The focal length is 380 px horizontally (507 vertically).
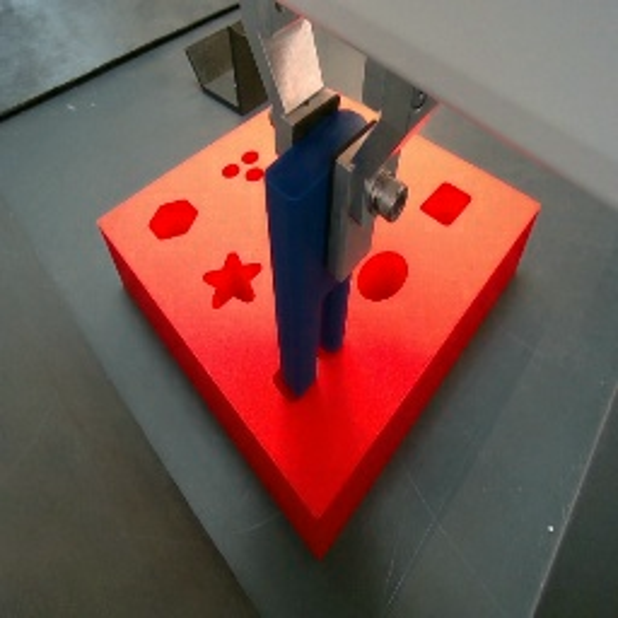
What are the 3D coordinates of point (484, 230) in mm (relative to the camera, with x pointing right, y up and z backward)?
(122, 41, -252)

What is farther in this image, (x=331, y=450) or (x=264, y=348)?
(x=264, y=348)

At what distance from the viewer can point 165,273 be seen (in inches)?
9.65

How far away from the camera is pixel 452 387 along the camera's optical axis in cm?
24.9

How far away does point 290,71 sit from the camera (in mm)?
124

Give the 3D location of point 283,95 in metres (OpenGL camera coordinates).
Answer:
(-0.006, 0.053, -0.124)

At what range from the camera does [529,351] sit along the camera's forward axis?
26.1 cm

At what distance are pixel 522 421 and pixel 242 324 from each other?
0.179 m

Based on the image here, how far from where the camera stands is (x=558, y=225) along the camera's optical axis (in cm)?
32.7

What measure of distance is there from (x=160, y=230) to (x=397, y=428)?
0.659ft

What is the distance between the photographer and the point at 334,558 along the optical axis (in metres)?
0.200

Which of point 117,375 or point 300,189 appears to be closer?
point 300,189

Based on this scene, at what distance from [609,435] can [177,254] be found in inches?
11.09

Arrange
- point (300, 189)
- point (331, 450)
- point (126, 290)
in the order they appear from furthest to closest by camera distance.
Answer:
point (126, 290) > point (331, 450) > point (300, 189)

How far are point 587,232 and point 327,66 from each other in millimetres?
347

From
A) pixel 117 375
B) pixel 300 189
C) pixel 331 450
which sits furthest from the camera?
pixel 117 375

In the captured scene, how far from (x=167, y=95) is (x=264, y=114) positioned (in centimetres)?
21.4

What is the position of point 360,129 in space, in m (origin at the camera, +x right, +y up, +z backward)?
(0.020, 0.047, -0.129)

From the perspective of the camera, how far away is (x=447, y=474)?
0.220 metres

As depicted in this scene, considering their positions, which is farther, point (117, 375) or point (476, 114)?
point (117, 375)

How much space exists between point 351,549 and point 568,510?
0.121 metres

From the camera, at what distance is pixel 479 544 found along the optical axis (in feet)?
0.655

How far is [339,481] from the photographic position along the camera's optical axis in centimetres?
17.2
